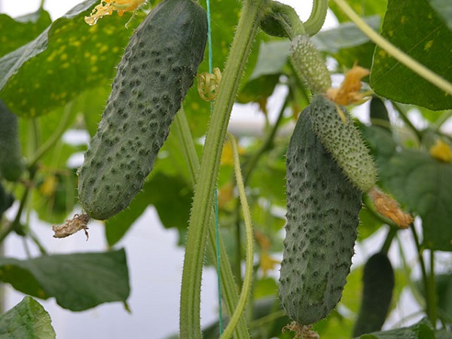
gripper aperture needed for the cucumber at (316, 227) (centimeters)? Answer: Around 3.5 centimeters.
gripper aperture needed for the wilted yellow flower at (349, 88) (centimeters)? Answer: Around 1.4 centimeters.
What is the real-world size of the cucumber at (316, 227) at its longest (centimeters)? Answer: Around 10.9 centimeters.
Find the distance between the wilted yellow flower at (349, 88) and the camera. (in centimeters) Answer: Around 51.0 centimeters.
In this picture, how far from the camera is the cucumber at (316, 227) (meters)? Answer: Around 0.546 meters.
